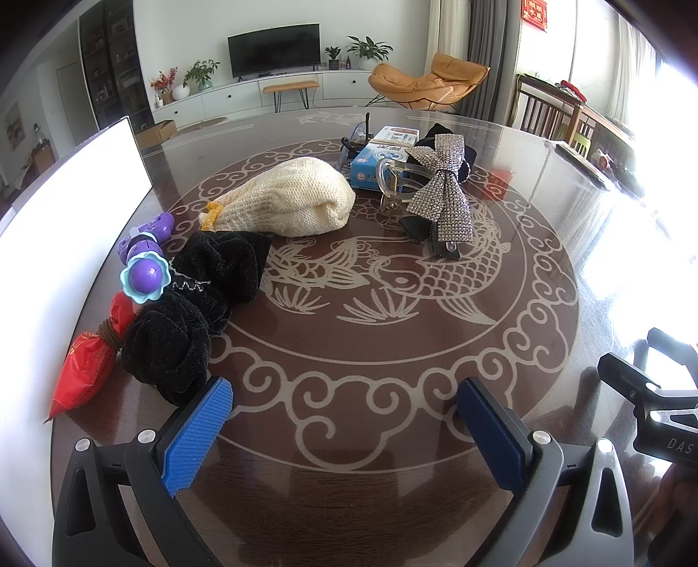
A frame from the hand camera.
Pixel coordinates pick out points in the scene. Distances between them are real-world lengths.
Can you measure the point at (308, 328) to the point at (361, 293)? That's roughly 3.6 centimetres.
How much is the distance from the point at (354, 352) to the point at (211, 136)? It's about 43.5 centimetres.
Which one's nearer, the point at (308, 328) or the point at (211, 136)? The point at (308, 328) sits closer.
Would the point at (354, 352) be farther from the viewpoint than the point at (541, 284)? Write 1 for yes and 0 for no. 0
